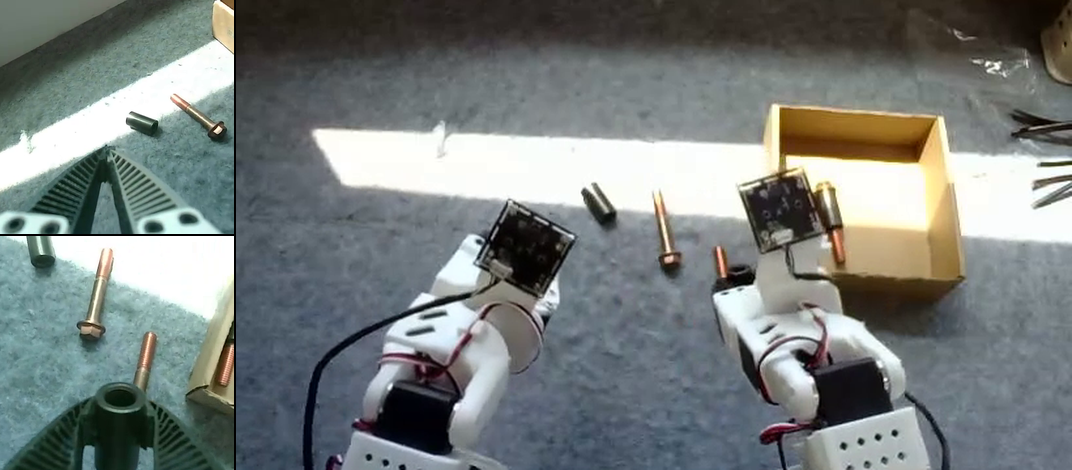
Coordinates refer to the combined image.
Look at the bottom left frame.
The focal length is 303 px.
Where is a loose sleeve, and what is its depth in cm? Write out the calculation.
Position in the image: (38, 241)
Edges: (28, 245), (51, 239)
Size in the image = sqrt((51 - 28)^2 + (245 - 239)^2) = 24 px
Real size ≈ 1.7 cm
Depth = focal length * real size / size in the image = 303 * 1.7 / 24 = 21.5 cm
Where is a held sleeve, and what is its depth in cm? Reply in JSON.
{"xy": [115, 447], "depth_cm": 11.8}
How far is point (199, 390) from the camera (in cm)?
17.4
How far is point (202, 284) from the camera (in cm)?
23.9
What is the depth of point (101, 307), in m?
0.222
